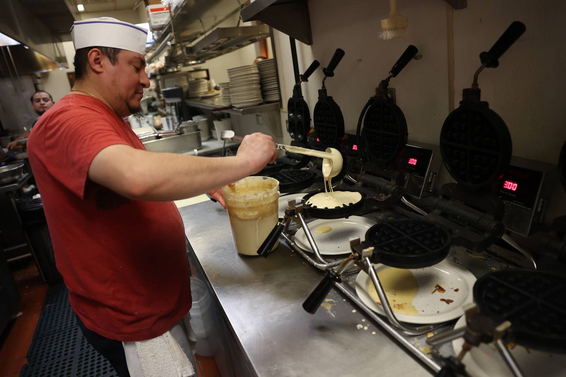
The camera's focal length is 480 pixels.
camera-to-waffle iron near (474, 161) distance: 1024 mm
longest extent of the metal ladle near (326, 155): 350 mm
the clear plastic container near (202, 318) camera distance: 1739 mm
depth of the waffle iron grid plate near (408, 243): 965 mm
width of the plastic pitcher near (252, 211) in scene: 128 mm
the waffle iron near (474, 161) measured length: 482 mm
